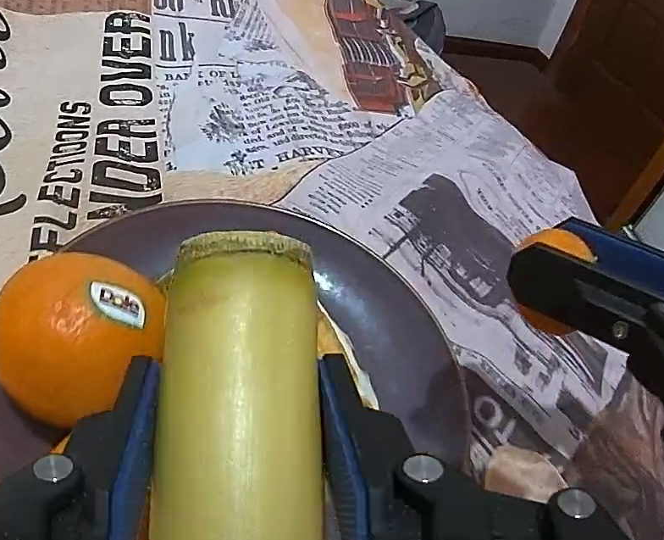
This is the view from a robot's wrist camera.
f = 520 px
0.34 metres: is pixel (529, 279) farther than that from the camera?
Nope.

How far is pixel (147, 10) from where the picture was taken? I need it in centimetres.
41.0 centimetres.

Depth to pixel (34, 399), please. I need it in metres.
0.141 metres.

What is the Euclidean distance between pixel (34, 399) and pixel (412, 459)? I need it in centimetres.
12.1 centimetres.

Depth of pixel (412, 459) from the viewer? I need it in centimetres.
8.3 centimetres.

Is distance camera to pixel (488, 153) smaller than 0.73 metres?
Yep.

